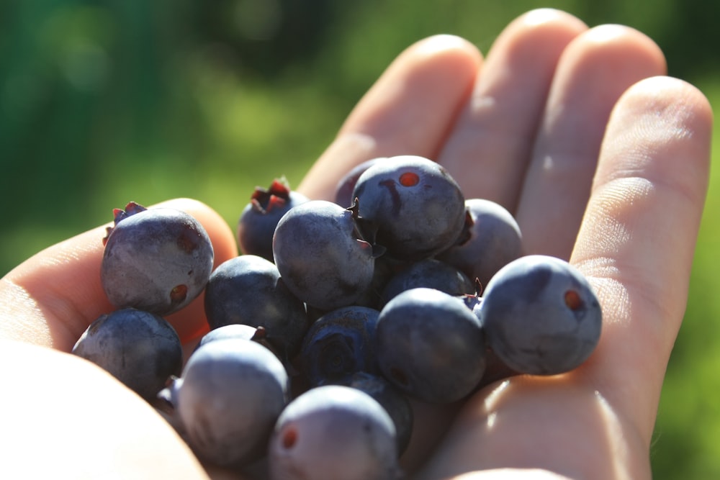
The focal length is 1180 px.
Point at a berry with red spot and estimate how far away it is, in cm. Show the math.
Pixel: (541, 315)
Edges: (499, 270), (582, 361)
Apparent span = √((582 - 499)² + (361 - 270)²) = 123 px
Physical span ≈ 1.6 cm
Distance from the camera = focal length × physical span / apparent span = 1180 × 1.6 / 123 = 15.3 cm
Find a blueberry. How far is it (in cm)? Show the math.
Pixel: (229, 400)
Edges: (214, 463), (243, 340)
Apparent span = √((243 - 214)² + (463 - 340)²) = 126 px
Physical span ≈ 1.5 cm
Distance from the camera = focal length × physical span / apparent span = 1180 × 1.5 / 126 = 14.0 cm
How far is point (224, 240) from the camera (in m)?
0.19
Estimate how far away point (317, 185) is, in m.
0.22
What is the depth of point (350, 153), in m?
0.22
